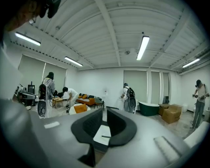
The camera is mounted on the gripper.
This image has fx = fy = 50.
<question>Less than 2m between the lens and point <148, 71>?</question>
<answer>no</answer>
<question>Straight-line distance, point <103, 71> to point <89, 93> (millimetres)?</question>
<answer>2004</answer>
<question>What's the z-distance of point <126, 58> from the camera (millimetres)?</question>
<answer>2388</answer>
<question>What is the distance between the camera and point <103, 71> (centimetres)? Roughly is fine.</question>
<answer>364</answer>
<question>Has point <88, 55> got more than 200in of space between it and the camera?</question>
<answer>no</answer>
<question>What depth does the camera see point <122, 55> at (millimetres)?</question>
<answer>2214</answer>
